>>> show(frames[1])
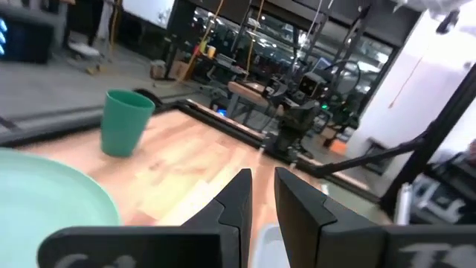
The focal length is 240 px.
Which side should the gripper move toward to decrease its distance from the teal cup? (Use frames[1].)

left

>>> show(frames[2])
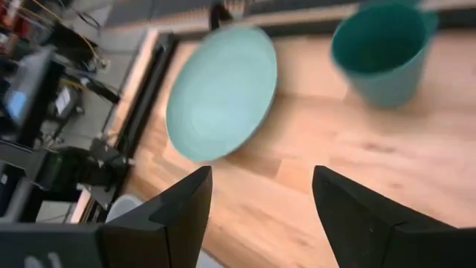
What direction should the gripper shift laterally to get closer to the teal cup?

right

